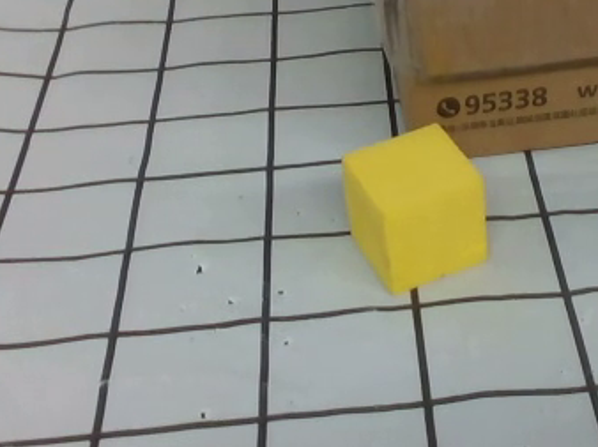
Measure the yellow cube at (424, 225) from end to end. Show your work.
Actual size ≈ 4.9 cm
Opposite edges: (393, 139), (442, 275)
Size in the image = √((442 − 393)² + (275 − 139)²) = 145 px
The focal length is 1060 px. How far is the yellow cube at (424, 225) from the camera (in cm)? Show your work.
Depth = focal length × actual size ÷ size in the image = 1060 × 4.9 ÷ 145 = 35.8 cm
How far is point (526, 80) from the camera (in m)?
0.381
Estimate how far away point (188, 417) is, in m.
0.322
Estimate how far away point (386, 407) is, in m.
0.319
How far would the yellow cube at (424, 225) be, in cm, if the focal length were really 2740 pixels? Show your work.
Depth = focal length × actual size ÷ size in the image = 2740 × 4.9 ÷ 145 = 92.6 cm
